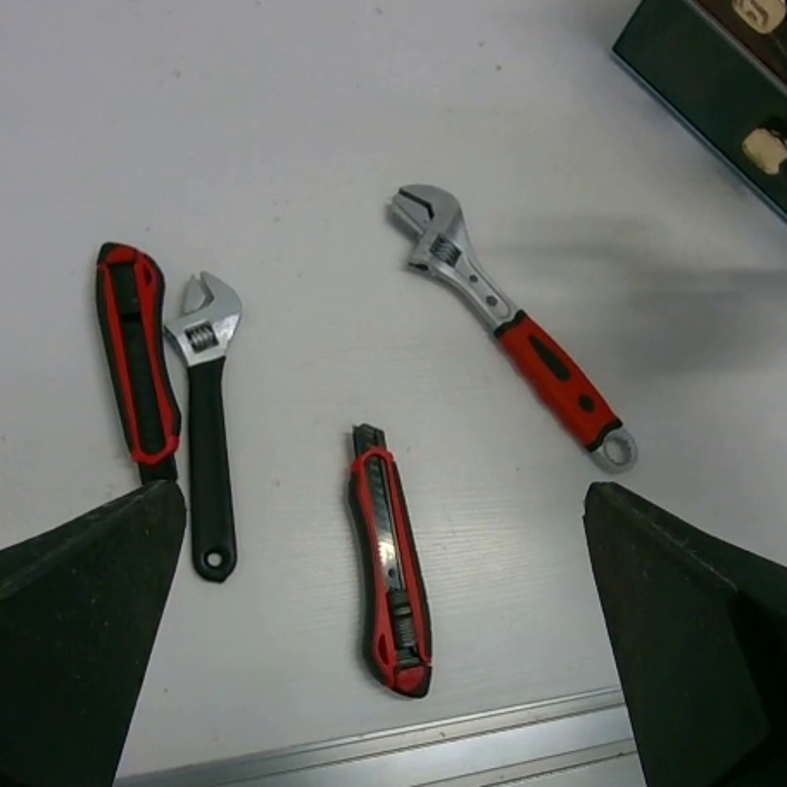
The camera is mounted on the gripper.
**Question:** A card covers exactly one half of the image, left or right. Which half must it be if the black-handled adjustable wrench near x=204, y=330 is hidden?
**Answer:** left

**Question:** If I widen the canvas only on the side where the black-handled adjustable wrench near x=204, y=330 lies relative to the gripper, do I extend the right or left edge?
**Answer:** left

